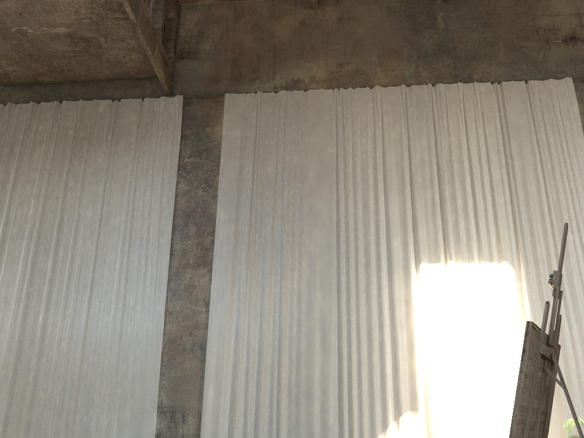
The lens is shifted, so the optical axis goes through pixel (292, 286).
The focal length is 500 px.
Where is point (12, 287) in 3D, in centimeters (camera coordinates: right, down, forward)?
(-584, 2, 1047)

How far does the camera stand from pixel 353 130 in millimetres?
10936

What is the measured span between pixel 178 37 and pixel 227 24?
4.04 feet

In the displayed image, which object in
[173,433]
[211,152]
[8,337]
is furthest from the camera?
[211,152]

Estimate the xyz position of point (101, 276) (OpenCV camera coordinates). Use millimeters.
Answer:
(-3946, -205, 10399)

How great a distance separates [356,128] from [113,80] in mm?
6022

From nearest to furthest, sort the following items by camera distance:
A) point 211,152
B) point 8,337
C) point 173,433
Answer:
point 173,433, point 8,337, point 211,152

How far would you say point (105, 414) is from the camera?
9.49 metres

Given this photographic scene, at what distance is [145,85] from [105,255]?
441 cm

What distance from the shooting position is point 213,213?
425 inches

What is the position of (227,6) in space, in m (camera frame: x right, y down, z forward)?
(-1.62, -6.99, 12.51)

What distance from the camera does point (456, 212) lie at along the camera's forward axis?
10.2m

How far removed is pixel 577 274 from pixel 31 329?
10827 millimetres

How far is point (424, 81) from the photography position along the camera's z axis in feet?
37.4

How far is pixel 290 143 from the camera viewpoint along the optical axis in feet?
35.9

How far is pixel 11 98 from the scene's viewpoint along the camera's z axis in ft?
39.9

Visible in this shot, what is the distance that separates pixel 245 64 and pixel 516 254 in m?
7.52

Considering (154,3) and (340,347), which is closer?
(340,347)

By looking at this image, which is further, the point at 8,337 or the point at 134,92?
the point at 134,92

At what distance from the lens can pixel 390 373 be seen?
369 inches

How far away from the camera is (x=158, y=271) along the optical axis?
10.3m

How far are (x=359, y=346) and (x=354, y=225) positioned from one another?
8.26ft

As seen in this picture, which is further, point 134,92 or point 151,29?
point 134,92
